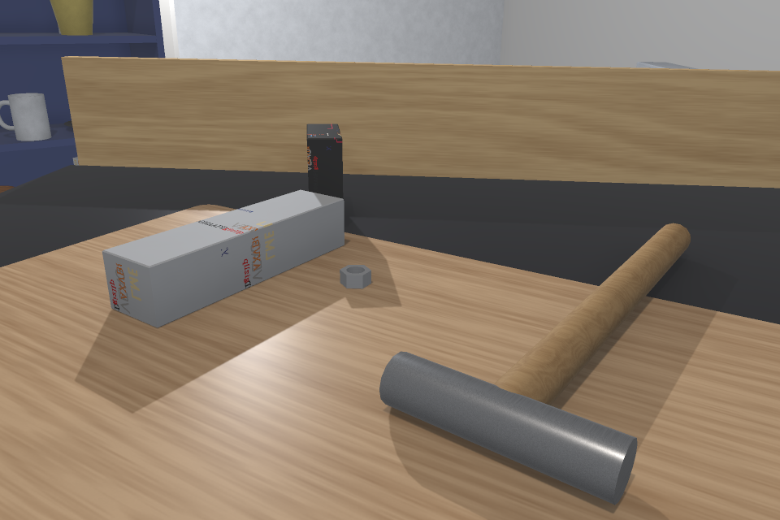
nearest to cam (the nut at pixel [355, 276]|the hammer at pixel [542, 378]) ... hammer
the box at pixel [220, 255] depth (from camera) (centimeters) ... 40
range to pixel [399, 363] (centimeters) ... 29
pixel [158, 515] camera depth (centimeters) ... 24
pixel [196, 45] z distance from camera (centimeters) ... 313
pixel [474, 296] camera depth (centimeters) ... 43
